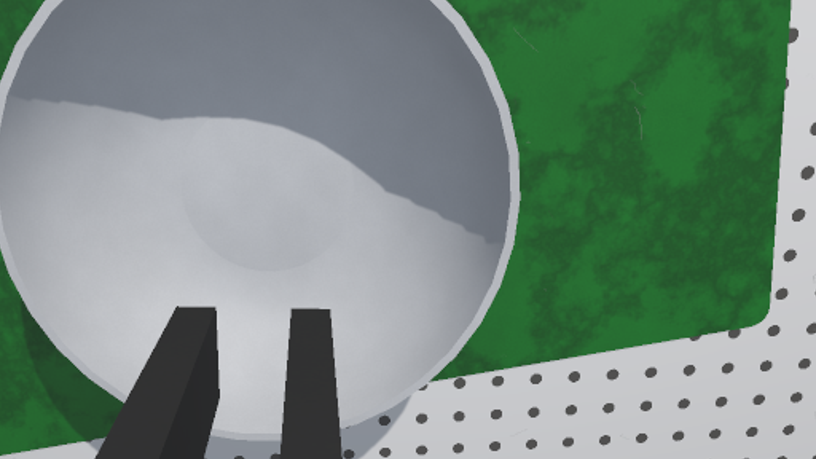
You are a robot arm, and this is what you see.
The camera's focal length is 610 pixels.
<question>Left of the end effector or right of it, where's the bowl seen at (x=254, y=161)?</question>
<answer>The answer is left.</answer>
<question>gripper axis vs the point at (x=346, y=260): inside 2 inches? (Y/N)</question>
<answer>Y</answer>
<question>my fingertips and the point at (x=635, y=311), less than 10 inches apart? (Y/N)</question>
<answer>Y</answer>
